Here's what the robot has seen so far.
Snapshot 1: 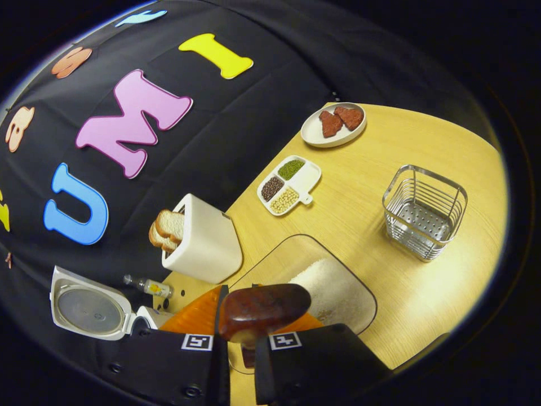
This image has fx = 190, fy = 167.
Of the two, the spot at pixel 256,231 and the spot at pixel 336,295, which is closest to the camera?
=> spot at pixel 336,295
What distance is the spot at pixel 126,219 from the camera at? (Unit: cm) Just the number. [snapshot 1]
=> 50
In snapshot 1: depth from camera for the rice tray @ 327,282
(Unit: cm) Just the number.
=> 25
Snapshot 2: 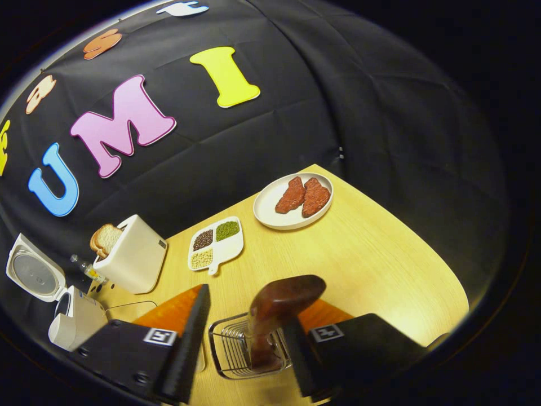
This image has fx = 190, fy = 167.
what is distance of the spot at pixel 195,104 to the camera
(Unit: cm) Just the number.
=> 47
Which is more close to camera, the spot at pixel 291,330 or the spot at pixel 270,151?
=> spot at pixel 291,330
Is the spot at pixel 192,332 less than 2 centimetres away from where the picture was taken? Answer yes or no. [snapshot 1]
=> No.
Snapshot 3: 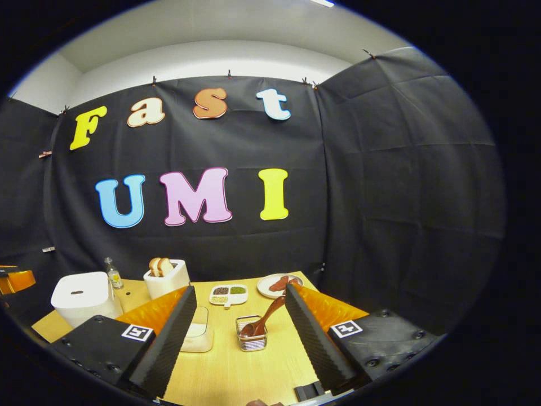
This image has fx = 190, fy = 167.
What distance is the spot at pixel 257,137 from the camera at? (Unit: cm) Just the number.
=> 98
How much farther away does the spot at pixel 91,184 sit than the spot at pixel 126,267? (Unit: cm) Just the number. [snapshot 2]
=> 12
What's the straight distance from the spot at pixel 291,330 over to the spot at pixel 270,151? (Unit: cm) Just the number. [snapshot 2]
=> 64
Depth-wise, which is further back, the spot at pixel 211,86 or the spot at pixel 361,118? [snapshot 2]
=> spot at pixel 361,118
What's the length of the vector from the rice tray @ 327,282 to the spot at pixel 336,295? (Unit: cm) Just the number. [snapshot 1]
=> 3
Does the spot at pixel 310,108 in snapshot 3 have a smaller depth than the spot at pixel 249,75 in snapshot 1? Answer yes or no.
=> No.
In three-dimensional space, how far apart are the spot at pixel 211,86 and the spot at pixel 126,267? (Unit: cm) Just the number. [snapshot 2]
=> 66
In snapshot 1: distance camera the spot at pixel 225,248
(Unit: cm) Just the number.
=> 37
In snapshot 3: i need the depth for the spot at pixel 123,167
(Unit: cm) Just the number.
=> 69
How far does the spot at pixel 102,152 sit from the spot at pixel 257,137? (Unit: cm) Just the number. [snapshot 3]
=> 90
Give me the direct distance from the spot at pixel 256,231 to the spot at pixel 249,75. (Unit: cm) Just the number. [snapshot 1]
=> 62
